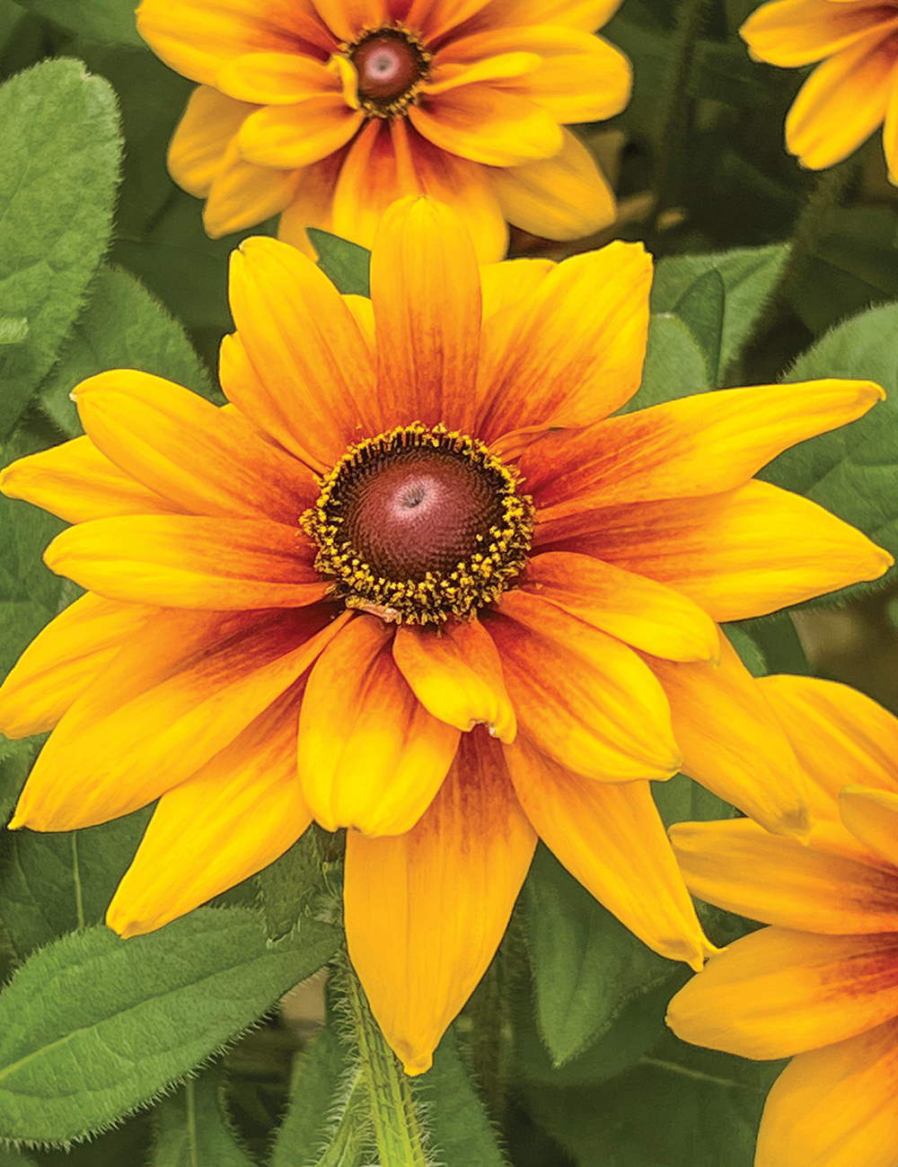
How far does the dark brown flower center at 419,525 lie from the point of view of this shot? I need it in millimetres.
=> Somewhere near 226 mm.
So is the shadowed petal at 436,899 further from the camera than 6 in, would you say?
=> Yes.
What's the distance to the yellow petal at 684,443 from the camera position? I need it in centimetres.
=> About 22.0 cm.
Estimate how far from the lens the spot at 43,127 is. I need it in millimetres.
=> It's about 269 mm away.
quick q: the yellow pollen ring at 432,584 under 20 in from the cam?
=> Yes.
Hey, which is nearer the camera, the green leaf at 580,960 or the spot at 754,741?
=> It's the spot at 754,741.
